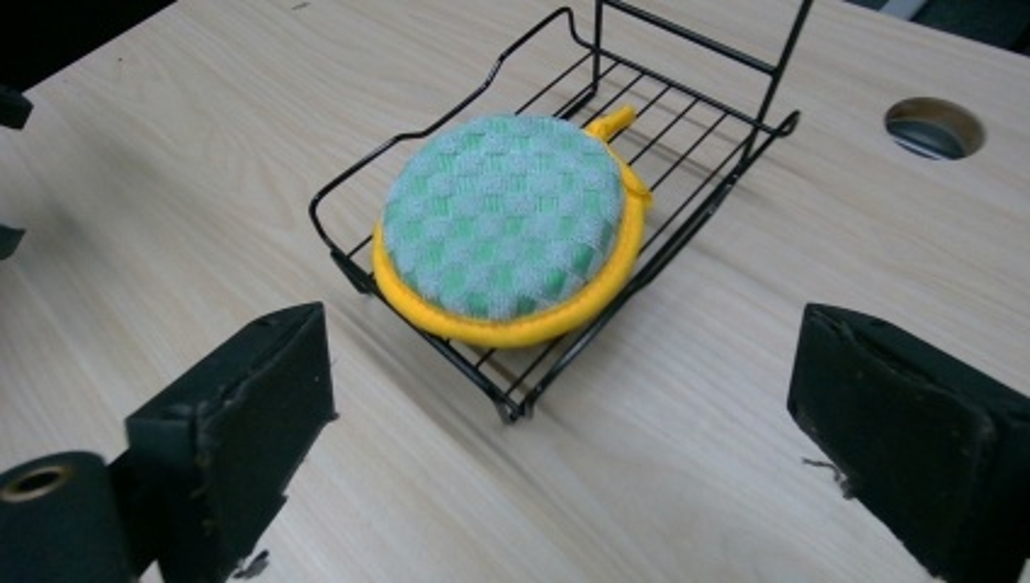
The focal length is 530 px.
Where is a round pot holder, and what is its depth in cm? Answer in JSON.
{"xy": [508, 234], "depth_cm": 21.4}
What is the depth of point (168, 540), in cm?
6.1
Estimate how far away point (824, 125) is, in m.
0.307
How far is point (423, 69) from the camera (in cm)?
37.4
